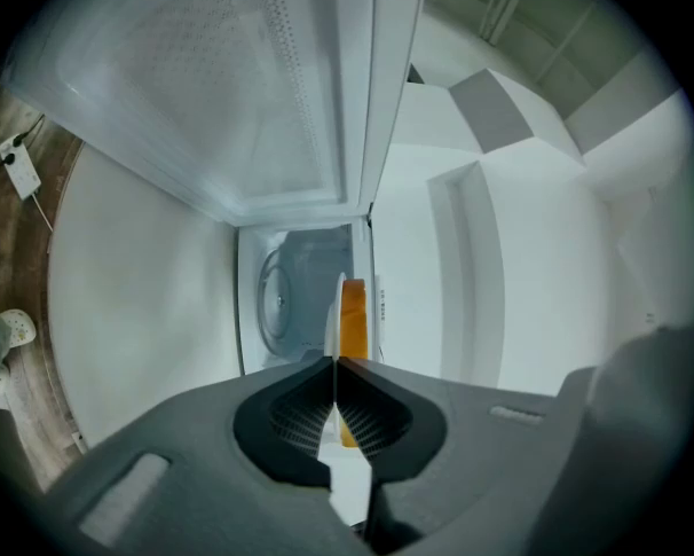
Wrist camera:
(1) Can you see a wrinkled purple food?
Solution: No.
